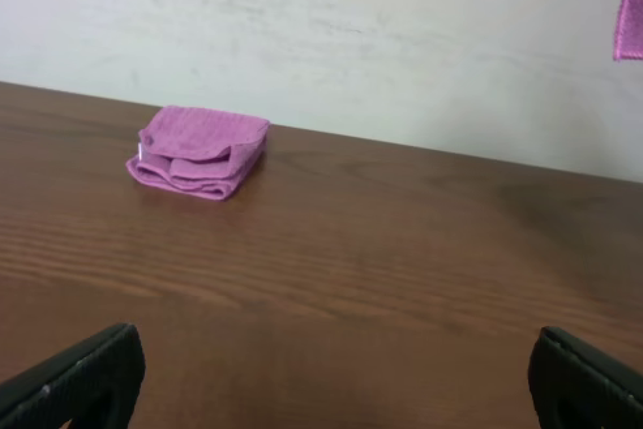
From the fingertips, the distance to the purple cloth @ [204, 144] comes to 38 centimetres.
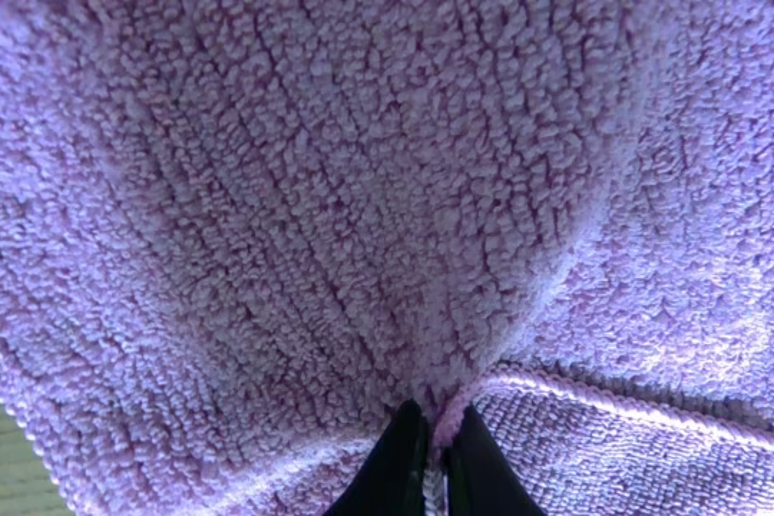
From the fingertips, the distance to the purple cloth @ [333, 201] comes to 5 centimetres.
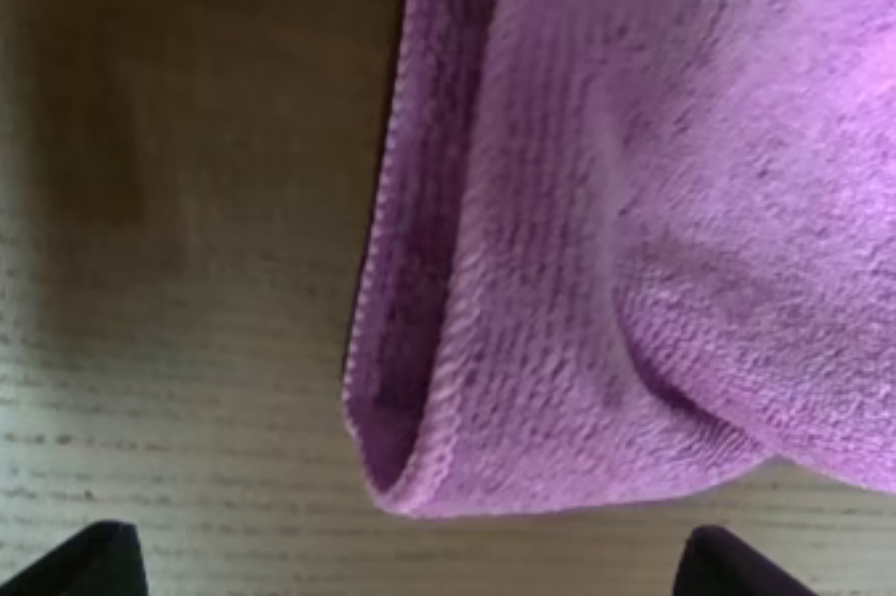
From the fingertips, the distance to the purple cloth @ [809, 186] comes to 10 centimetres.
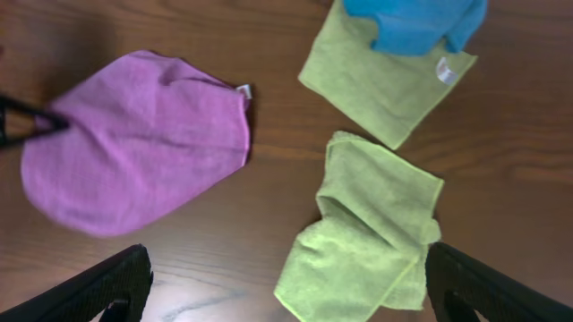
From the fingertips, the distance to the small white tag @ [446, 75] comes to 41 centimetres.
